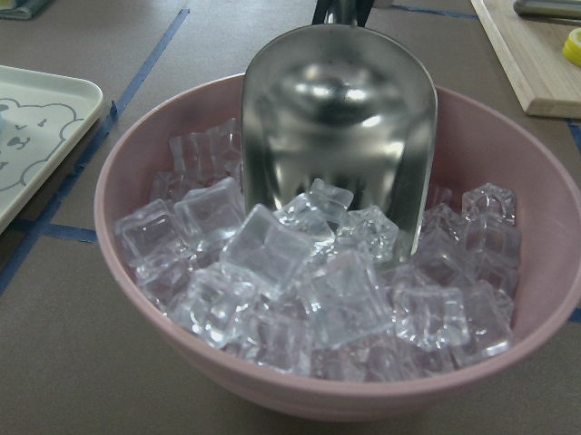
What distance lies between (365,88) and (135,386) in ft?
0.634

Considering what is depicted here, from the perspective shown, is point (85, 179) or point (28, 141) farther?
point (28, 141)

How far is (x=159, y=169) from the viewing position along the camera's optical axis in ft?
0.681

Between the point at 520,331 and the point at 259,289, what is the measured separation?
11.2 cm

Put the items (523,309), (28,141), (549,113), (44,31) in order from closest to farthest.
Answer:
1. (523,309)
2. (28,141)
3. (549,113)
4. (44,31)

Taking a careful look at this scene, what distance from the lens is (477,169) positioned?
0.765 feet

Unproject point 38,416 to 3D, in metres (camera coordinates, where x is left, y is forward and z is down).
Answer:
(0.123, 0.204, 0.096)

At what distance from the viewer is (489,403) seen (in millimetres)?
221

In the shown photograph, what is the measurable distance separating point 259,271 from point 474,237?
11.0 cm

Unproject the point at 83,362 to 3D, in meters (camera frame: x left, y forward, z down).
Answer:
(0.109, 0.222, 0.075)

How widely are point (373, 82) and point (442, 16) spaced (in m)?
0.358

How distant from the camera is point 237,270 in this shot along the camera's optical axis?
0.169 m

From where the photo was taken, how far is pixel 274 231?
0.581 ft

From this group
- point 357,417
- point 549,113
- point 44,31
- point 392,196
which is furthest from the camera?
point 44,31

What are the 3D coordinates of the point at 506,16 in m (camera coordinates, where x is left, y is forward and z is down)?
(-0.244, 0.476, -0.231)

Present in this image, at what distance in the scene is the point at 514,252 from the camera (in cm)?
20.4

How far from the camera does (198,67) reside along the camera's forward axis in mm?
404

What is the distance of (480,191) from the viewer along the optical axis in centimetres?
22.3

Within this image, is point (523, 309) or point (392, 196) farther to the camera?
point (392, 196)

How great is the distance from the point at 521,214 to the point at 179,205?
0.551 ft

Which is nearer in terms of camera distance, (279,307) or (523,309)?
(279,307)

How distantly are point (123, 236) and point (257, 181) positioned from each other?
0.226ft

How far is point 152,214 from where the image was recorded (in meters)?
0.187
